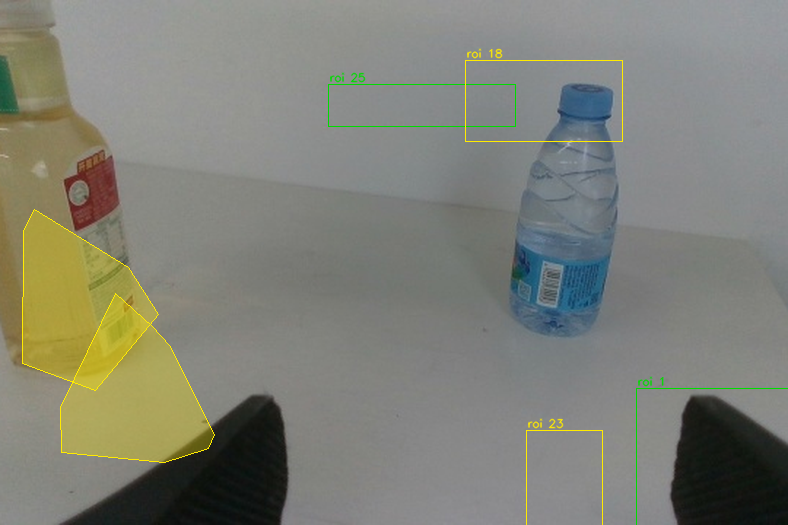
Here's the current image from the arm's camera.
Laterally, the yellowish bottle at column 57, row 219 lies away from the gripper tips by twenty-one centimetres to the left.
